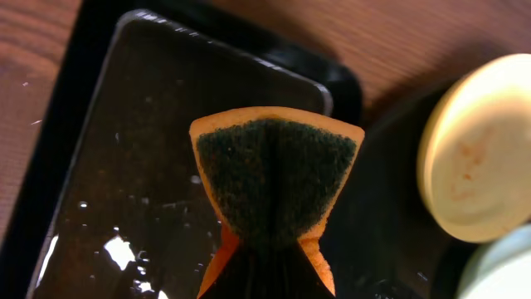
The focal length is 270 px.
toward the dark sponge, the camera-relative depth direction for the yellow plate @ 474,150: closer
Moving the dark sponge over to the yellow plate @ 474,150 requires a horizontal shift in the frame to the right.
